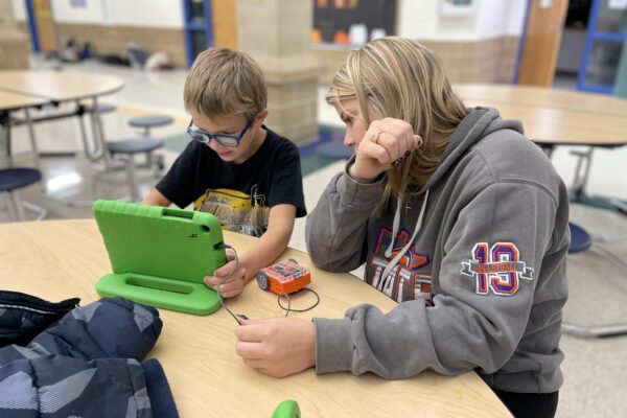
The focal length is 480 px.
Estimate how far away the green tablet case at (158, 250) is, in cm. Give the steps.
Opposite edges: (107, 255), (226, 255)
Physical size ≈ 23.2 cm
Size in pixels = 226 − 107 = 119 px
Depth = focal length × physical size / size in pixels = 480 × 23.2 / 119 = 93.6 cm
